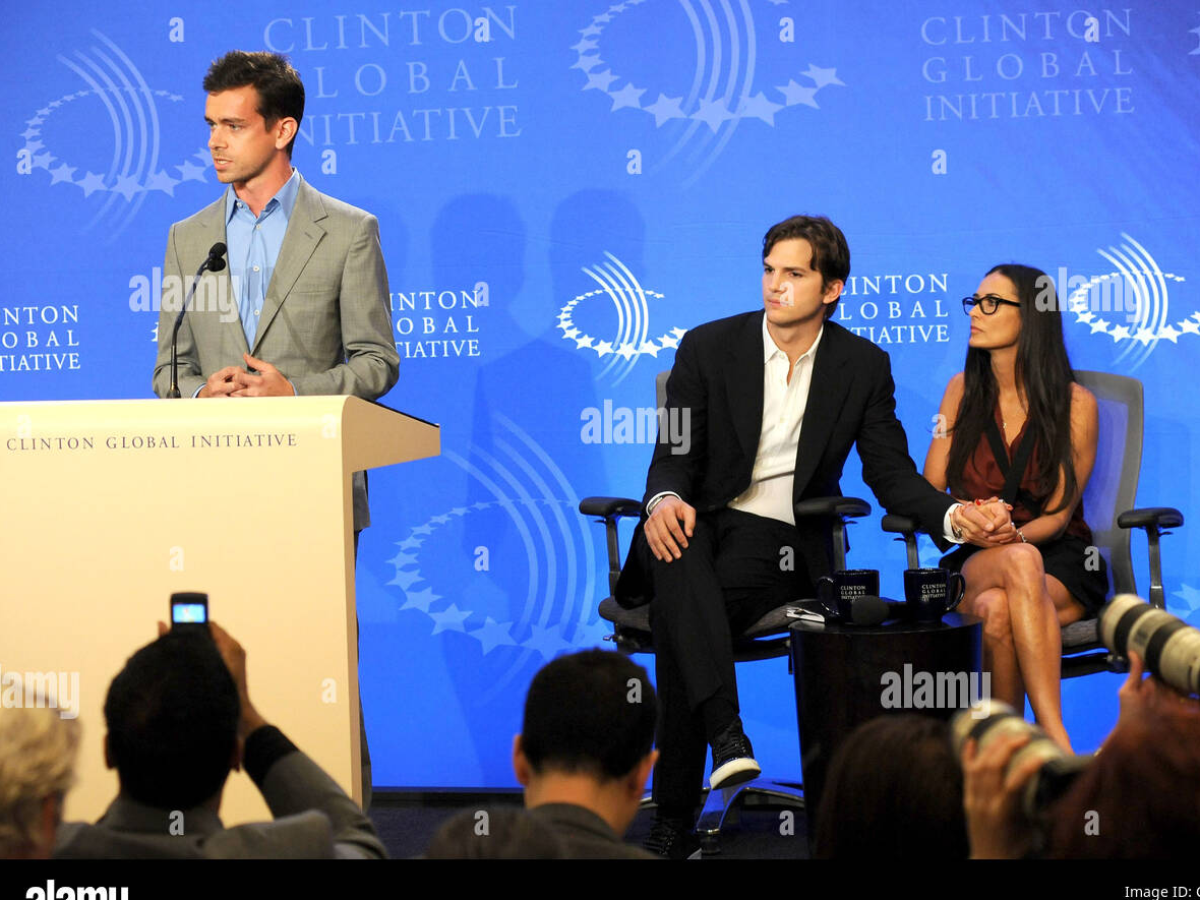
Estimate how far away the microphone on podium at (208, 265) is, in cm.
264.5
